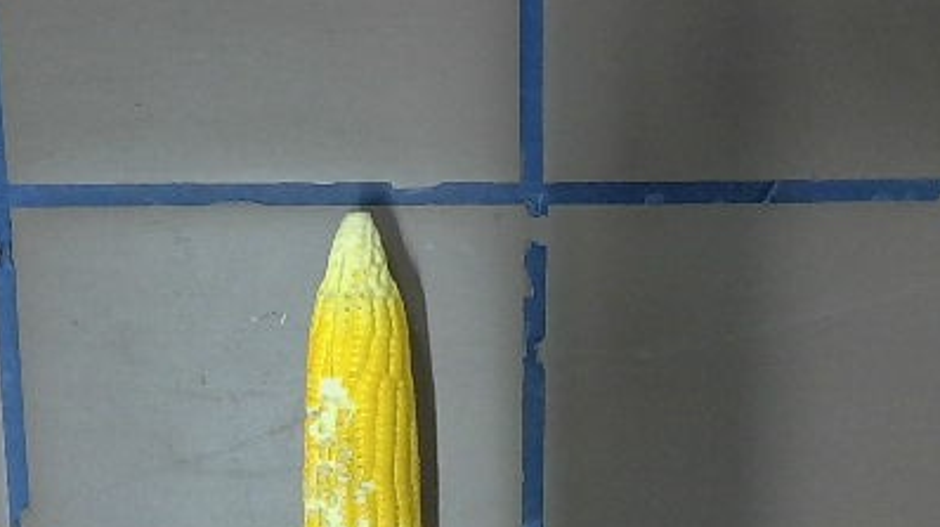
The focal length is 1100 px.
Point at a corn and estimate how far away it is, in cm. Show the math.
Location: (360, 480)
Edge pixels: (306, 426), (415, 423)
Apparent span = √((415 − 306)² + (426 − 423)²) = 109 px
Real span ≈ 4.6 cm
Depth = focal length × real span / apparent span = 1100 × 4.6 / 109 = 46.4 cm
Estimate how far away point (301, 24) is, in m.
0.471
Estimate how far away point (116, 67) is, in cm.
47.6
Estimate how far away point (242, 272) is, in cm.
49.0
